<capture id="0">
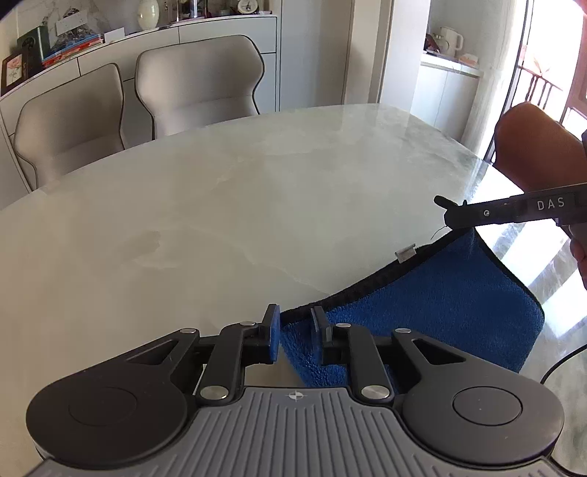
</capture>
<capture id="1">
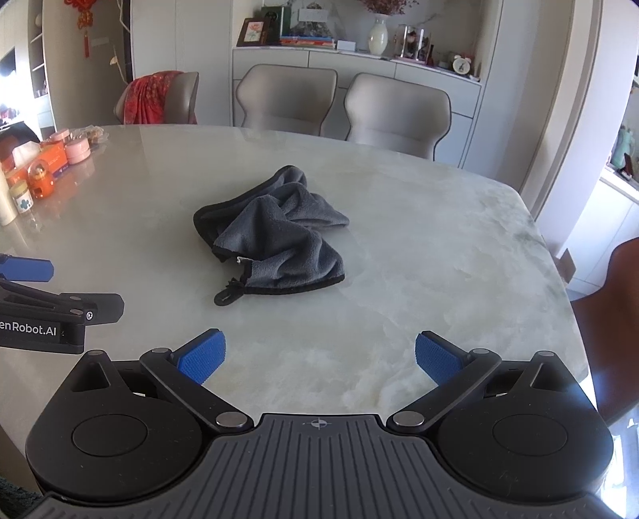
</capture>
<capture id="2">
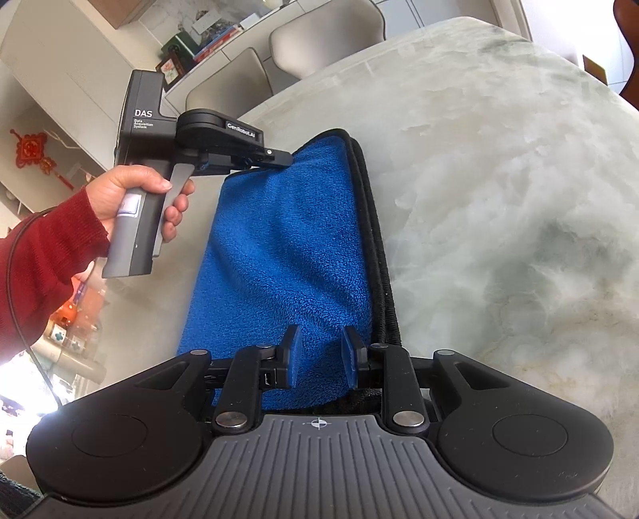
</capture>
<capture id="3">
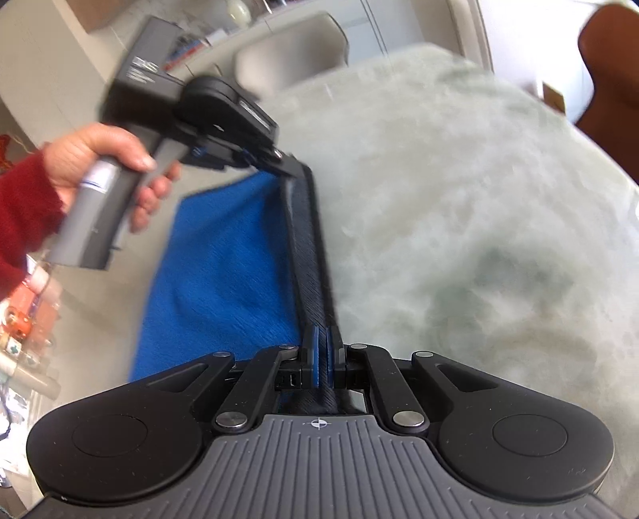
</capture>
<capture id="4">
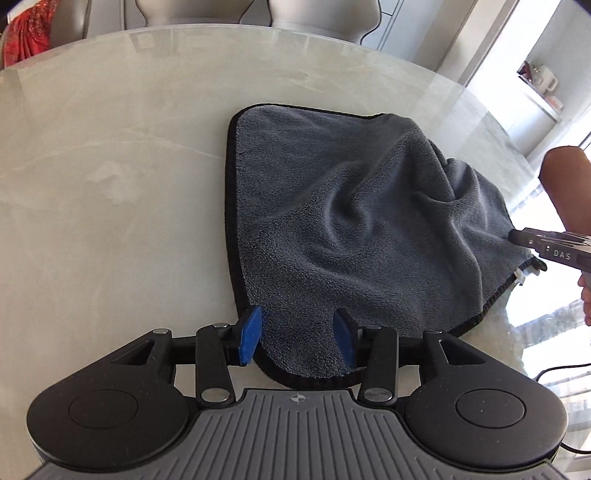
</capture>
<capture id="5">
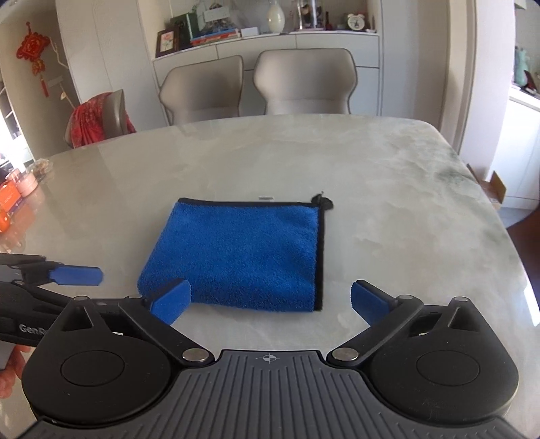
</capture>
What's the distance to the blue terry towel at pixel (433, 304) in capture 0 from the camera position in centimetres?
17.8
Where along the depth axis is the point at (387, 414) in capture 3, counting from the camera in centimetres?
5.8
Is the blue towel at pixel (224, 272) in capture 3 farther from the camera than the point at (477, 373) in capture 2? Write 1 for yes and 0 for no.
1
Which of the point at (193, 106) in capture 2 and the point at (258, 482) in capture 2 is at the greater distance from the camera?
point at (193, 106) in capture 2
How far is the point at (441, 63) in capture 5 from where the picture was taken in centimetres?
89.0
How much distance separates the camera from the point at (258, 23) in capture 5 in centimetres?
118.9
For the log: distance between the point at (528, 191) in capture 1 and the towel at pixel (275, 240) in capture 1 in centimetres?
148.5
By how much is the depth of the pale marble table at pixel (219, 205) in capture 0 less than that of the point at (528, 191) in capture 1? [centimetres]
97.0
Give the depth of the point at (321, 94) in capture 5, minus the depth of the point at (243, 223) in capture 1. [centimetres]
66.4
